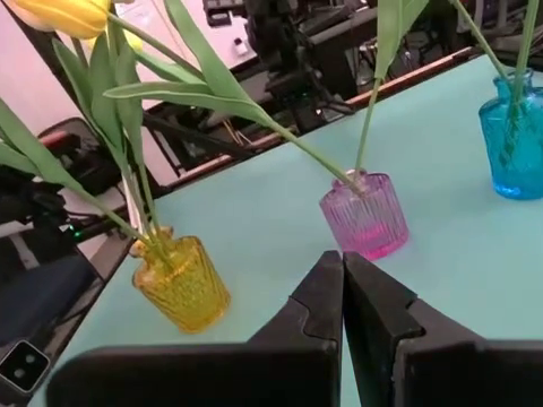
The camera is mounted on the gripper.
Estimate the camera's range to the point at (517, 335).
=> 21.8 centimeters
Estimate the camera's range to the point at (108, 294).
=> 53.7 centimeters
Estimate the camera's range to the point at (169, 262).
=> 35.2 centimeters
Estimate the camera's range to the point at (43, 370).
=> 42.3 centimeters
